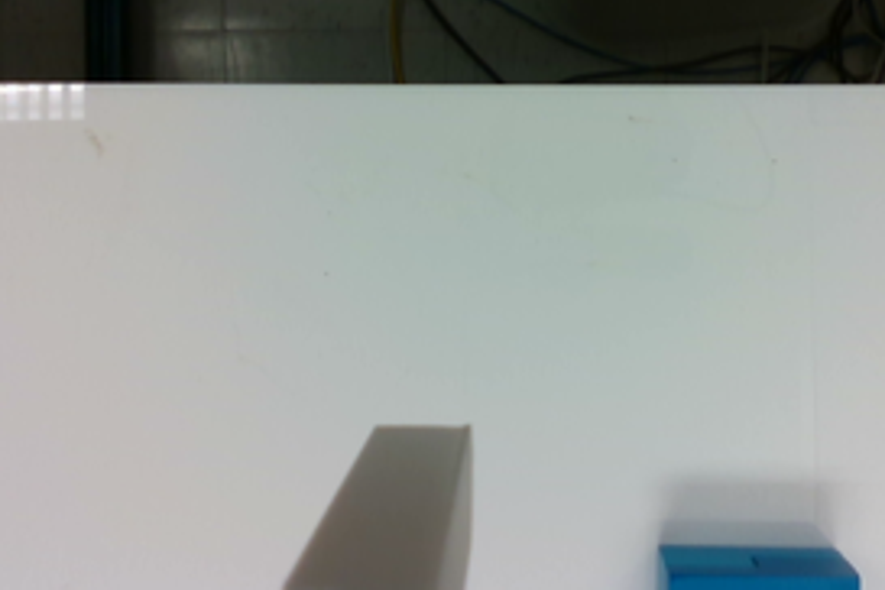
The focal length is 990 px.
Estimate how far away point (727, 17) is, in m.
1.16
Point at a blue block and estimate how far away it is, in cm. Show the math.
Pixel: (685, 565)
Endpoints: (662, 567), (850, 567)
Apparent span = 850 - 662 = 188 px
Actual span ~ 7.3 cm
Distance from the camera = focal length * actual span / apparent span = 990 * 7.3 / 188 = 38.4 cm
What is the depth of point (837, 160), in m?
0.41
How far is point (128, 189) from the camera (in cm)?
40.5
